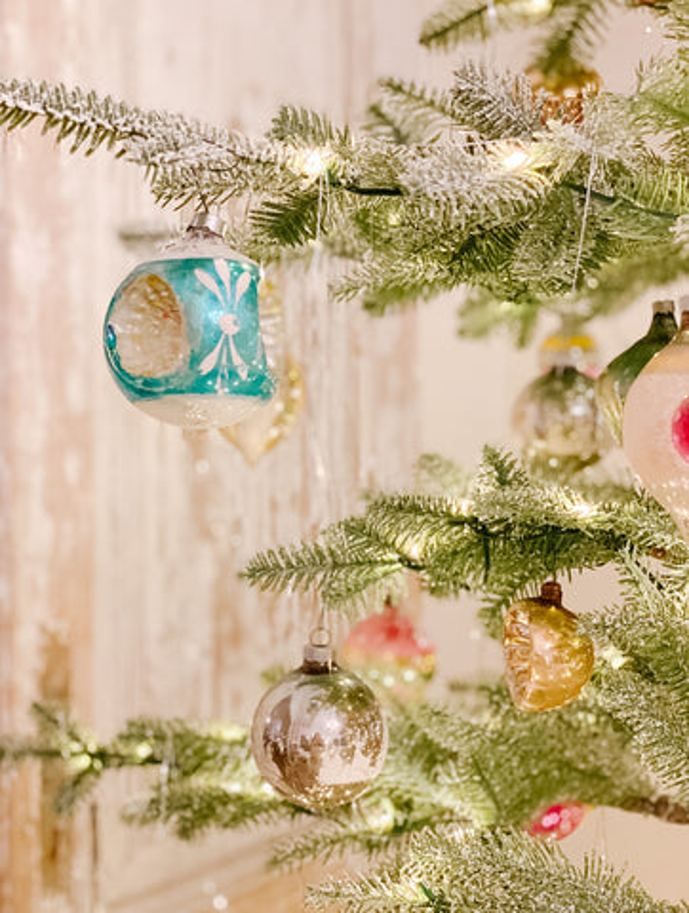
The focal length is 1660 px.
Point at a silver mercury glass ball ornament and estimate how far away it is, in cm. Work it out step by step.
Location: (318, 733)
Edges: (318, 630), (318, 811)
Size in pixels = 811 − 630 = 181 px
Real size ≈ 6.9 cm
Depth = focal length × real size / size in pixels = 1660 × 6.9 / 181 = 63.3 cm
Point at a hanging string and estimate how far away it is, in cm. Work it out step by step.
Location: (585, 219)
Edges: (573, 293), (594, 151)
Size in pixels = √((594 − 573)² + (293 − 151)²) = 144 px
Real size ≈ 4.9 cm
Depth = focal length × real size / size in pixels = 1660 × 4.9 / 144 = 56.5 cm
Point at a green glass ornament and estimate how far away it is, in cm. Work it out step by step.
Location: (632, 366)
Edges: (604, 417), (670, 301)
Size in pixels = √((670 − 604)² + (417 − 301)²) = 133 px
Real size ≈ 5.0 cm
Depth = focal length × real size / size in pixels = 1660 × 5.0 / 133 = 62.4 cm
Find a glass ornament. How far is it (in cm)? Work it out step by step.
Location: (191, 333)
Edges: (193, 427), (196, 217)
Size in pixels = √((196 − 193)² + (427 − 217)²) = 210 px
Real size ≈ 7.1 cm
Depth = focal length × real size / size in pixels = 1660 × 7.1 / 210 = 56.1 cm
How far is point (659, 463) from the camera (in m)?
0.54
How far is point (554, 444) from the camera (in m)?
0.84
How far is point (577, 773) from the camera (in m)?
0.77
